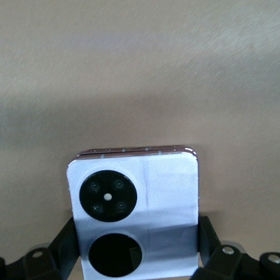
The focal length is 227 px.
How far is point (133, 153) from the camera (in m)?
0.122
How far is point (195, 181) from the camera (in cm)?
12.3
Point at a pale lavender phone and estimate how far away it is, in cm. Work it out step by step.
Pixel: (136, 198)
Edge pixels: (73, 216), (198, 210)
Size in the image = √((198 - 73)² + (216 - 210)²) = 125 px
Real size ≈ 6.9 cm
Depth = focal length × real size / size in the image = 227 × 6.9 / 125 = 12.5 cm
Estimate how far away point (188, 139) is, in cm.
13.3
